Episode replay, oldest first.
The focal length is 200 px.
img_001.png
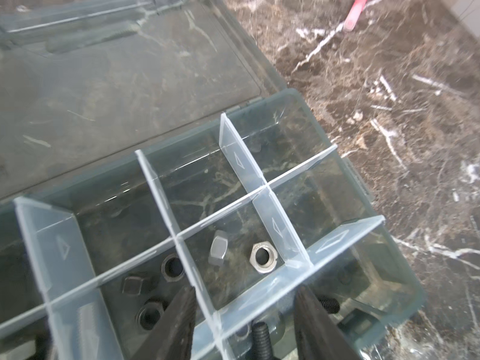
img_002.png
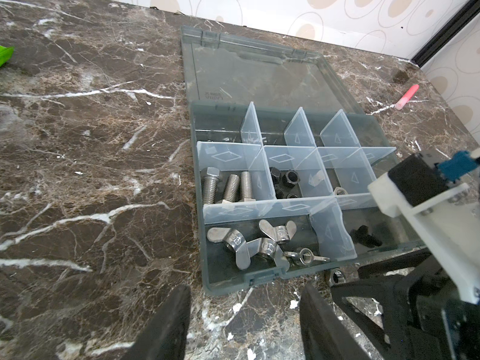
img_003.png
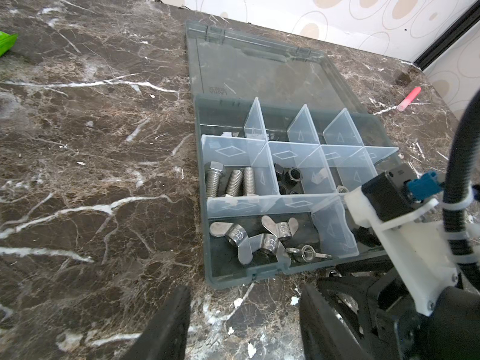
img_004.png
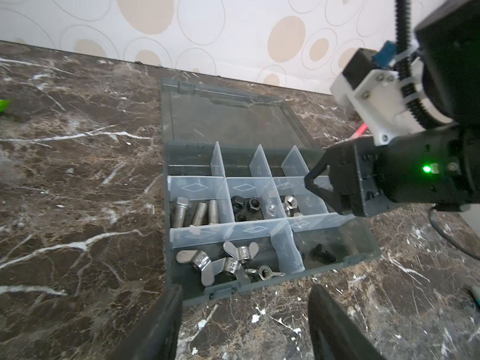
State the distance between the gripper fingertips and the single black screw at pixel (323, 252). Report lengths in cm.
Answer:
about 24.7 centimeters
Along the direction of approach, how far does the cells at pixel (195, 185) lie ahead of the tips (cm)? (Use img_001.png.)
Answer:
about 11.6 centimeters
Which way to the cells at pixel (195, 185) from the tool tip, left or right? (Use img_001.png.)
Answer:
left
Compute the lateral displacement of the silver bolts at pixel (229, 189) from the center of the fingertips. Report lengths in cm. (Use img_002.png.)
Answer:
1.5 centimeters to the left
